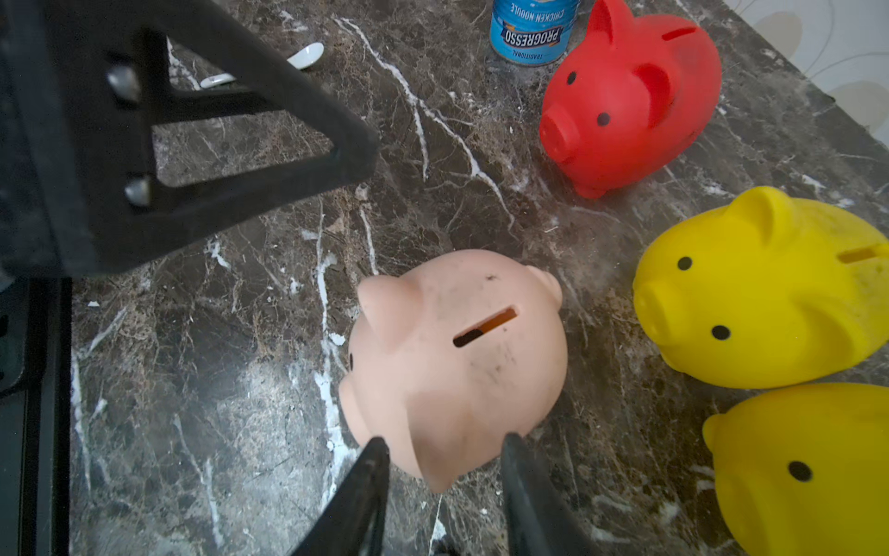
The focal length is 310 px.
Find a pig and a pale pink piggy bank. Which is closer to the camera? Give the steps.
Pig: pixel (631, 97), depth ≈ 18.9 cm
Pale pink piggy bank: pixel (458, 350), depth ≈ 12.1 cm
Comparison: 12.1 < 18.9
Closer: pale pink piggy bank
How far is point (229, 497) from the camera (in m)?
0.195
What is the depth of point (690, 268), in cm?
16.9
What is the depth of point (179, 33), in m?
0.062
